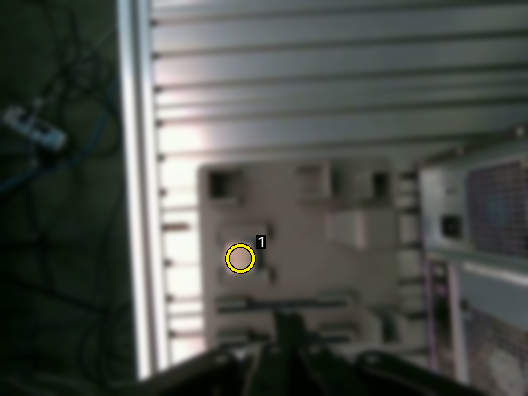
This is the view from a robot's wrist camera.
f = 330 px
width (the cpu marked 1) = 3.5 centimeters
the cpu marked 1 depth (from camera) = 34.9 centimeters
